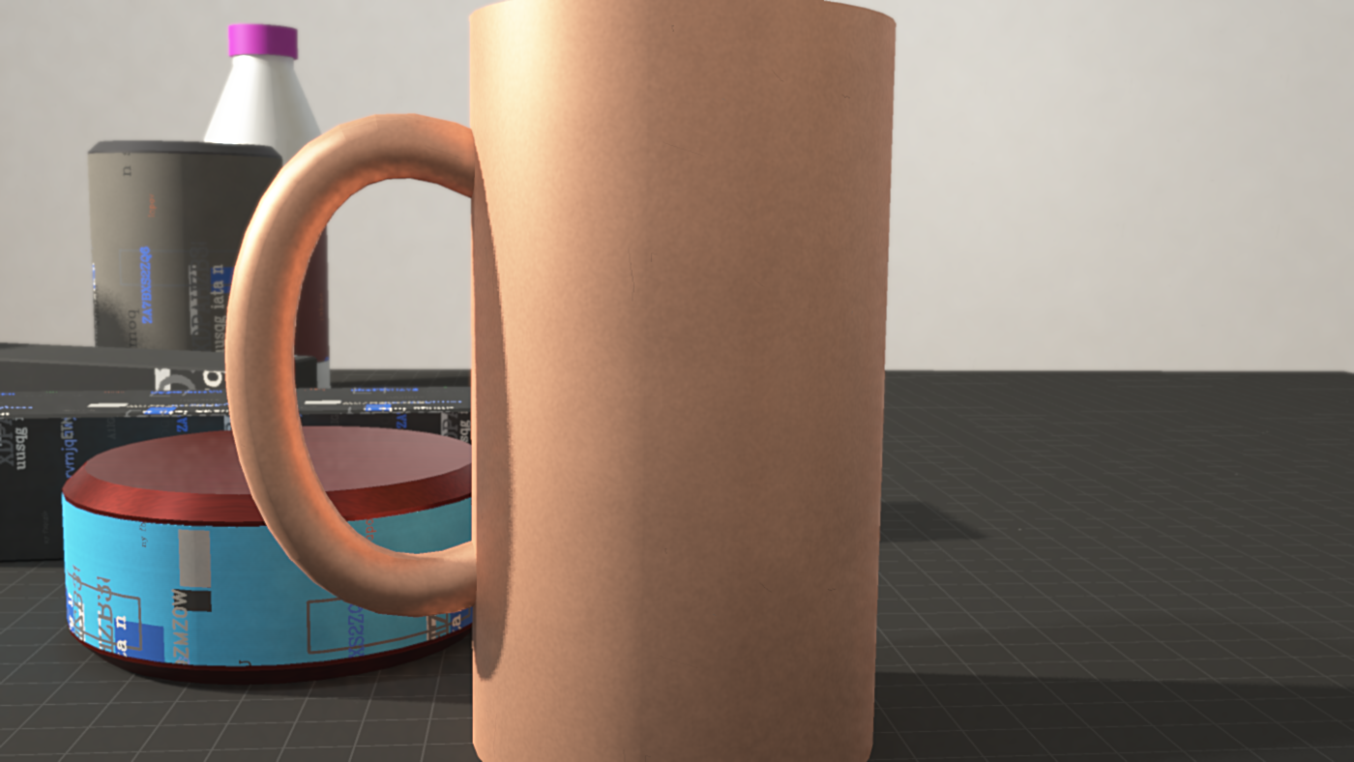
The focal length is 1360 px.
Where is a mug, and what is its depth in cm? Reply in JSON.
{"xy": [631, 375], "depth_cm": 18.7}
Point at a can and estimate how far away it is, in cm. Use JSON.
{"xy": [223, 576], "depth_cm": 23.9}
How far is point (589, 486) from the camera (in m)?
0.19
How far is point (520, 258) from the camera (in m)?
0.19
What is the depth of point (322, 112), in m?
3.08
